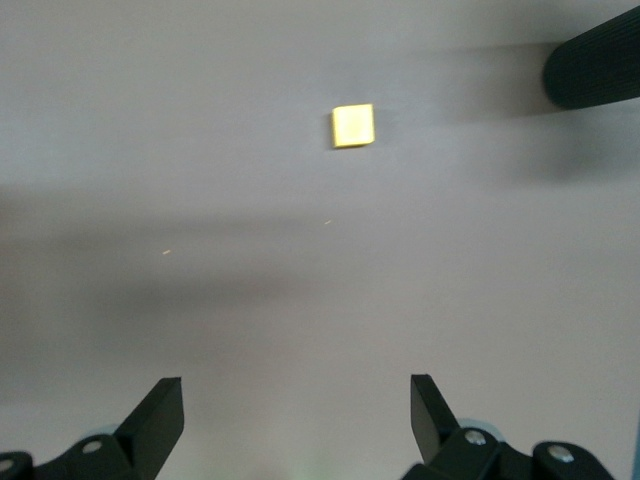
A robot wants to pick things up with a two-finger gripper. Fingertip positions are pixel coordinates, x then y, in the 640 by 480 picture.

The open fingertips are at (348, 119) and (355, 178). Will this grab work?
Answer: No

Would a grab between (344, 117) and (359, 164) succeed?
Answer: No

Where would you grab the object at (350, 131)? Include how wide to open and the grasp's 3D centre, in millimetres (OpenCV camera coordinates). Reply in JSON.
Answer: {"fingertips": [[326, 129], [376, 126]], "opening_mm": 71, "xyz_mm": [40, -159, 540]}

